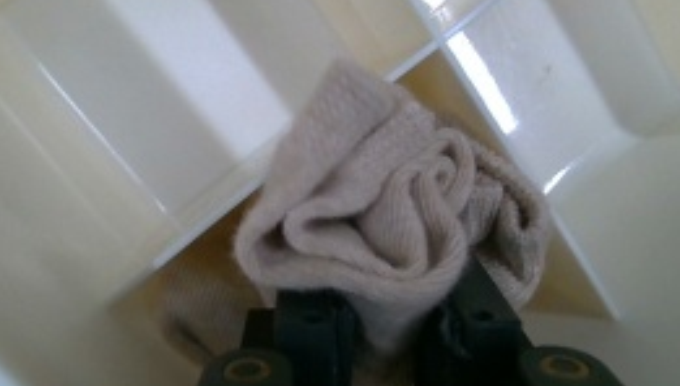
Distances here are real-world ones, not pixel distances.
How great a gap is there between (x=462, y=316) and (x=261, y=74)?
0.256 ft

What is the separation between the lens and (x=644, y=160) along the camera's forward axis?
13.8cm

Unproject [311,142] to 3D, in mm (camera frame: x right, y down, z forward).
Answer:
(-4, -7, 84)

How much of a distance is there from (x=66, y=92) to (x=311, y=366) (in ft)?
0.289

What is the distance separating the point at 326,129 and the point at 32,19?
7.7 cm

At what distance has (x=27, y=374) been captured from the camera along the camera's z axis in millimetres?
58

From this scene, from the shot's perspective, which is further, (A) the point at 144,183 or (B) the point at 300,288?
(A) the point at 144,183

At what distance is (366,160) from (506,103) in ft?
0.221

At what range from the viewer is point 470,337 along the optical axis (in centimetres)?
7.2

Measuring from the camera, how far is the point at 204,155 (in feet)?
0.427

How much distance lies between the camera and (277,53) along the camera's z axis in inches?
5.11

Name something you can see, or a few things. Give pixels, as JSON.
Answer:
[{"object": "rolled beige cloth", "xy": [384, 204]}]

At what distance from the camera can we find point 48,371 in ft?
0.205

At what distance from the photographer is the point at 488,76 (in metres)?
0.138

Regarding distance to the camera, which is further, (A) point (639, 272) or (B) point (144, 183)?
(B) point (144, 183)

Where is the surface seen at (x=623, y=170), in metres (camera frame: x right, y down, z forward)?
(0.069, -0.005, 0.140)

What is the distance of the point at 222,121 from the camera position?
13.0 centimetres

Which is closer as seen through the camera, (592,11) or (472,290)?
(472,290)
